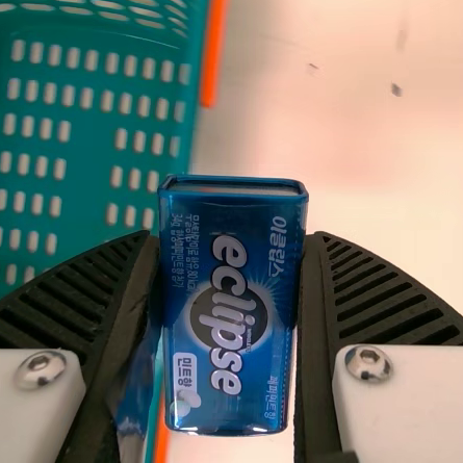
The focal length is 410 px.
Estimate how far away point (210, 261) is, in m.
0.110
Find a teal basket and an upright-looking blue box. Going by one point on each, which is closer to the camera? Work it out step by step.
Teal basket: at (63, 67), depth ≈ 39.5 cm
Upright-looking blue box: at (232, 231), depth ≈ 10.8 cm
Depths: 10.8 < 39.5
Answer: upright-looking blue box
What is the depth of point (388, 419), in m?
0.058
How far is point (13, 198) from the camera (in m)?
0.399
